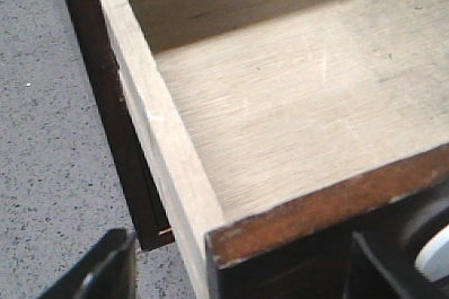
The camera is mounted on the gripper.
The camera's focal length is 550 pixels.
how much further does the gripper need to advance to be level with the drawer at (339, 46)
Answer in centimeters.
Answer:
approximately 15.5 centimeters
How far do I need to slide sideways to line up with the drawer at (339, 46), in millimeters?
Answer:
right 47 millimeters
